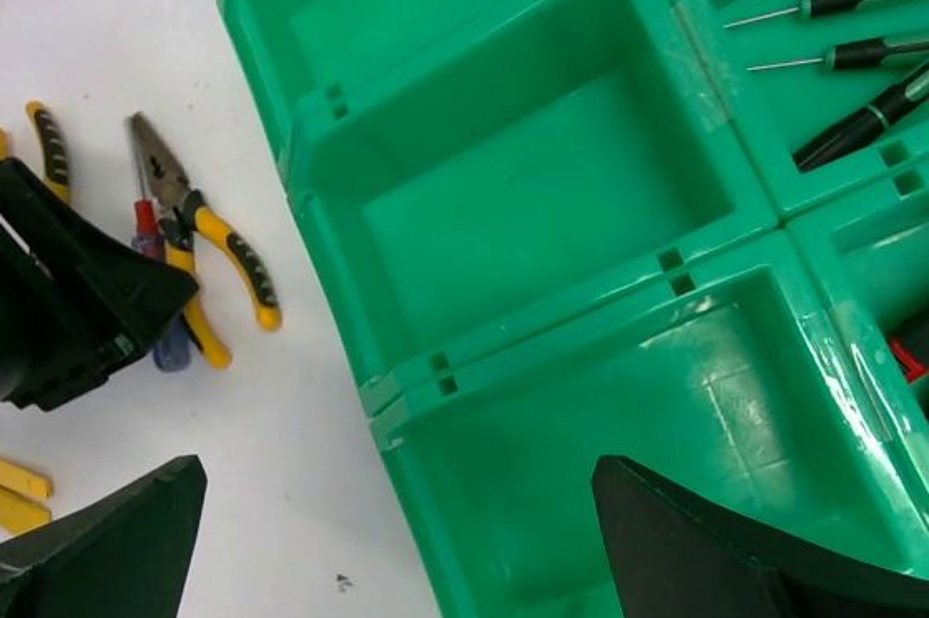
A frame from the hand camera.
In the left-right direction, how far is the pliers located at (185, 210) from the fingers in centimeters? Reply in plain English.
To be in line with the pliers located at (185, 210), the fingertips should slide 12.1 centimetres left.
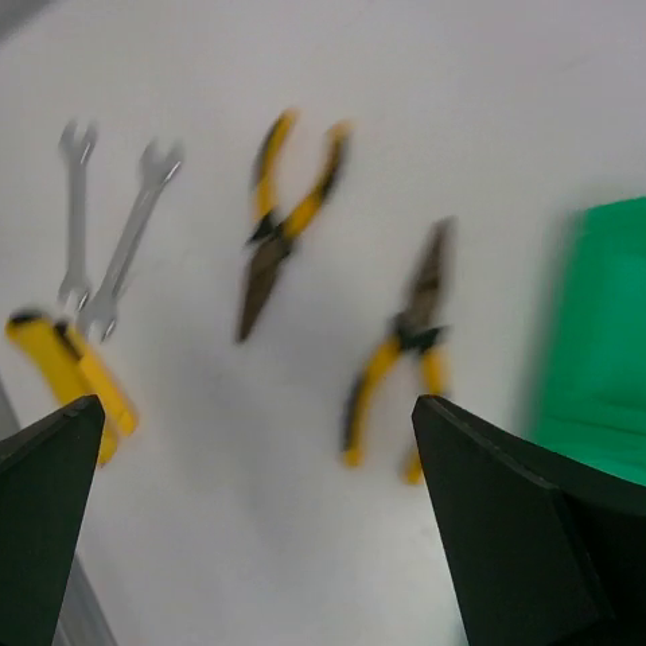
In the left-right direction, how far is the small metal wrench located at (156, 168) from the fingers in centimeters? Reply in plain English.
To be in line with the small metal wrench located at (156, 168), the fingertips should slide 7.5 centimetres left.
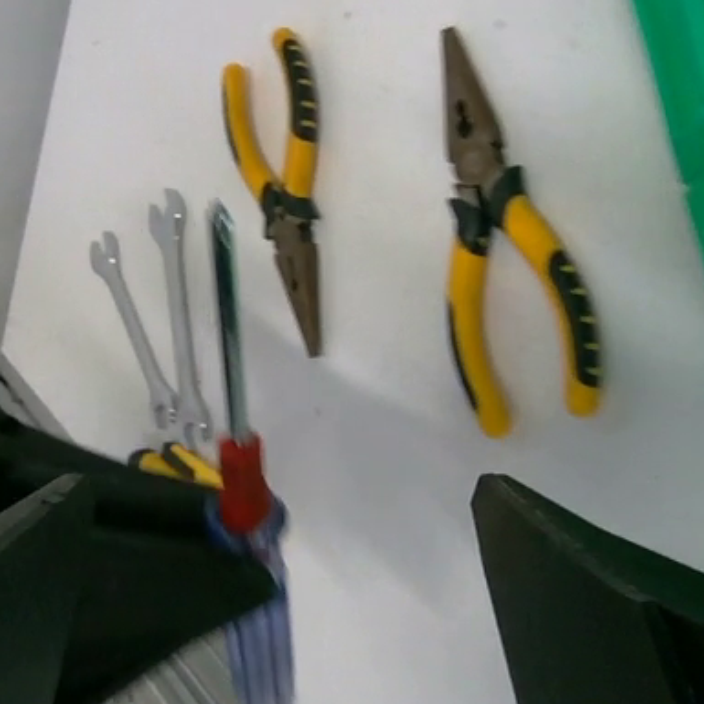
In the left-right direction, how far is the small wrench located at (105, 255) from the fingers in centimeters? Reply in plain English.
To be in line with the small wrench located at (105, 255), the fingertips should slide 12.2 centimetres left.
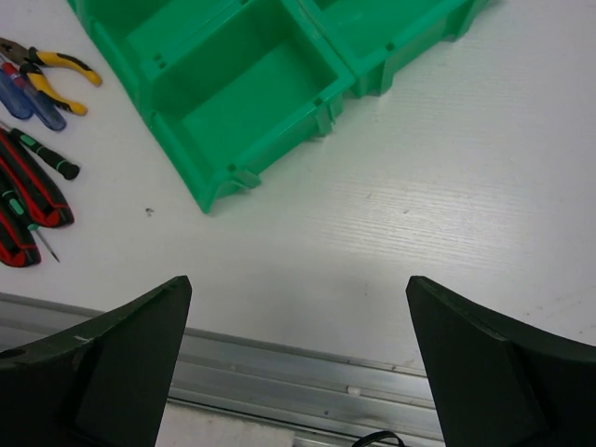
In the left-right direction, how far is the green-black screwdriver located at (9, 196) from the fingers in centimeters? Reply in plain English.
To be in line with the green-black screwdriver located at (9, 196), the fingertips should slide 32.5 centimetres left.
